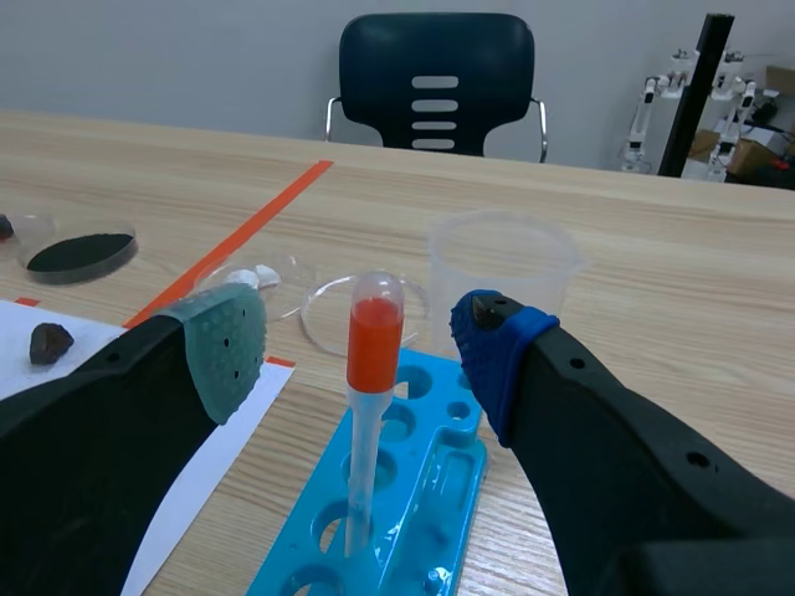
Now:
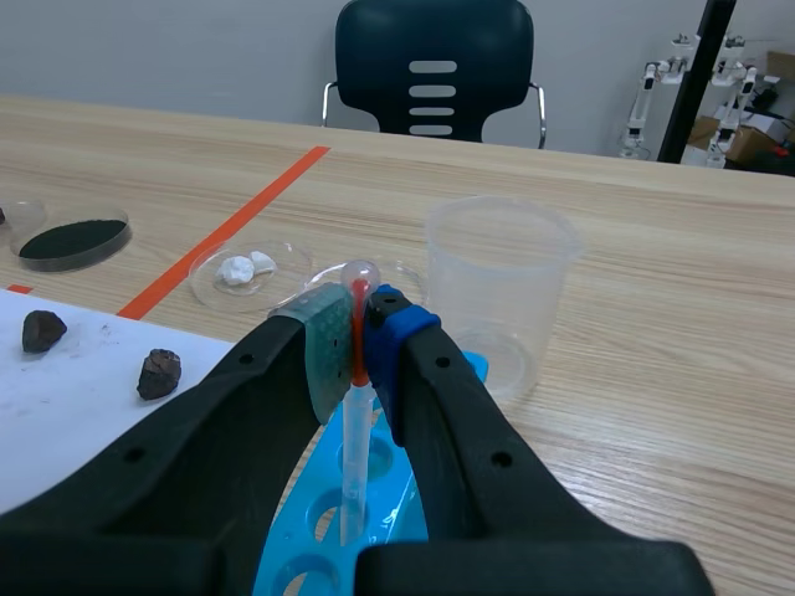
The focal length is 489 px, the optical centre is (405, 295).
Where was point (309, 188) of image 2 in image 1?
[313, 202]
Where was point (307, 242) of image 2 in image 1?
[311, 256]
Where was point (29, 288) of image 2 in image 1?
[36, 301]
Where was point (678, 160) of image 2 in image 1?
[679, 174]
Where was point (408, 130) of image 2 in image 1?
[410, 145]
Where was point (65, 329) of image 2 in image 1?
[72, 341]
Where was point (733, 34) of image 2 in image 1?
[732, 49]
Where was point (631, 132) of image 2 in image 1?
[632, 145]
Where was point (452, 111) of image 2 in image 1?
[455, 125]
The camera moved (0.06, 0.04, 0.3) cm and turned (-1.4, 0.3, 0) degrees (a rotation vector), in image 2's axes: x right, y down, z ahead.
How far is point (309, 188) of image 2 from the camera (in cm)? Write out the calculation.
In image 1: (313, 202)
Lens distortion: small
Corrected for the turn = (313, 202) rotated by (1.4, -0.3, 0) degrees = (310, 189)
Parallax in x = 310 − 309 = 1 px, too small to triangulate
Depth ≈ 49.0 cm
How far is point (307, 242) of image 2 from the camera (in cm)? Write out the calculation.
In image 1: (311, 256)
Lens distortion: small
Corrected for the turn = (311, 256) rotated by (1.4, -0.3, 0) degrees = (308, 244)
Parallax in y = 244 − 242 = 2 px, too small to triangulate
Depth ≈ 40.8 cm
